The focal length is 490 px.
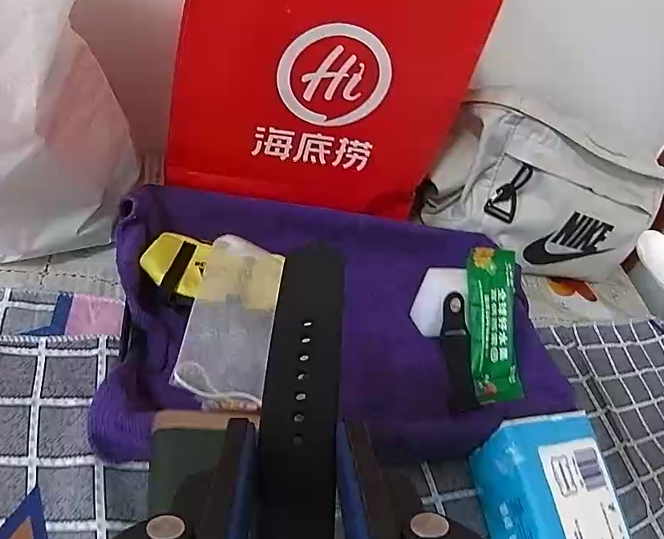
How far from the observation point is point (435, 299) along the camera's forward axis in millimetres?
384

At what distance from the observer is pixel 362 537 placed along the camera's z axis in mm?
76

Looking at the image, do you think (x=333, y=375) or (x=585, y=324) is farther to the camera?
(x=585, y=324)

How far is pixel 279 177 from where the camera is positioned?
0.403m

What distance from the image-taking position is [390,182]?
431mm

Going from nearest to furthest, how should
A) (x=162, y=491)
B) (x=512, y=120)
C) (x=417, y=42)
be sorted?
1. (x=162, y=491)
2. (x=417, y=42)
3. (x=512, y=120)

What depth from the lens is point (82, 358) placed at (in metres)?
0.291

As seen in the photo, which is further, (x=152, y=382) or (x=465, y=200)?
(x=465, y=200)

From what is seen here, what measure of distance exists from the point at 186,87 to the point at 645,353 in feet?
1.896

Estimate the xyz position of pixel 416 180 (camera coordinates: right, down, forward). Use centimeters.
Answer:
(7.7, -8.1, 43.6)

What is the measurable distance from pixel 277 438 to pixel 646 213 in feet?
1.968

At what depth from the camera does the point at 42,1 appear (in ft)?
0.638

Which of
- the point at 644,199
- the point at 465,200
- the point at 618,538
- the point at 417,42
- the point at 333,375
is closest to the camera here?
the point at 333,375

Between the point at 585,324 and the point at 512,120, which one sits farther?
the point at 585,324

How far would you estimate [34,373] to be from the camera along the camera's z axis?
27.1 cm

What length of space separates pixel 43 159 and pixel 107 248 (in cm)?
12.4

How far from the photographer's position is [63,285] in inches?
12.78

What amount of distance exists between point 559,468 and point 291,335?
0.242m

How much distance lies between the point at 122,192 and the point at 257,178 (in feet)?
0.364

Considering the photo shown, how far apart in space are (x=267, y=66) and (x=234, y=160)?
0.282ft

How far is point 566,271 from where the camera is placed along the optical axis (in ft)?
1.754

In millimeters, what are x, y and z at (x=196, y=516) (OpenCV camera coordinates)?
(-24, 44, 78)

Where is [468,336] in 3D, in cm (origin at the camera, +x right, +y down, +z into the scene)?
(11.0, 5.2, 38.1)
